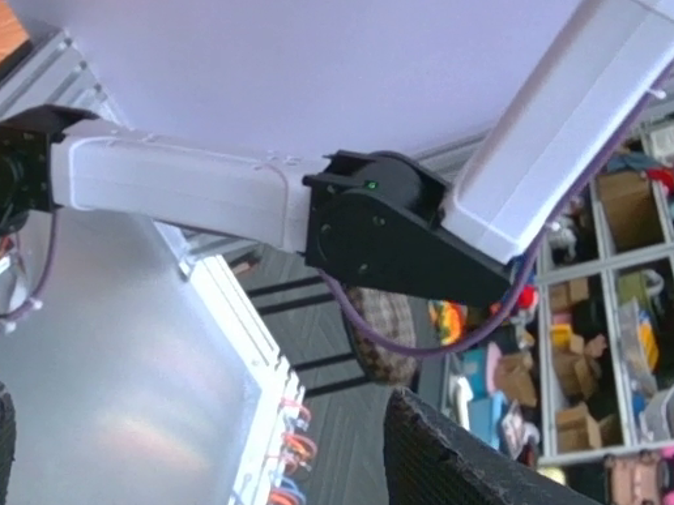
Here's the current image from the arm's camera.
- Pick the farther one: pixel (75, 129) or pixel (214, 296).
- Pixel (214, 296)
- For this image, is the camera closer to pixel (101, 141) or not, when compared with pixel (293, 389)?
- Yes
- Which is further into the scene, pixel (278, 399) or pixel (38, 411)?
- Pixel (278, 399)
